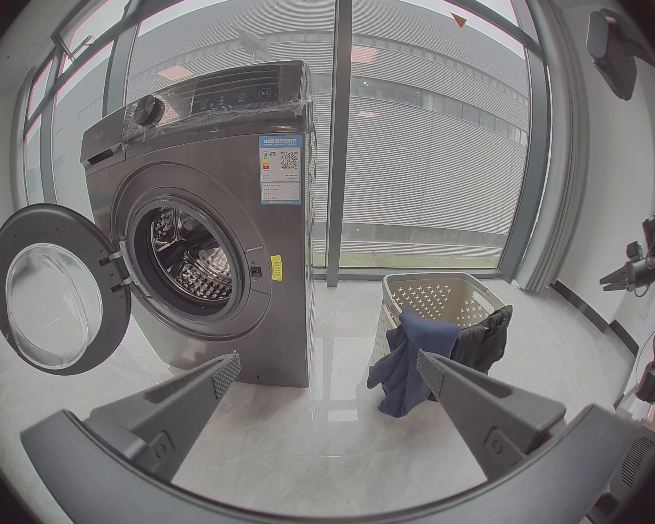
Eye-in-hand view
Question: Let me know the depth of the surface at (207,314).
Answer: 17.3 in.

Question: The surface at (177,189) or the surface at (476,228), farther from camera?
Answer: The surface at (476,228).

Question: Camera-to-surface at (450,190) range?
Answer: 41.7 in.

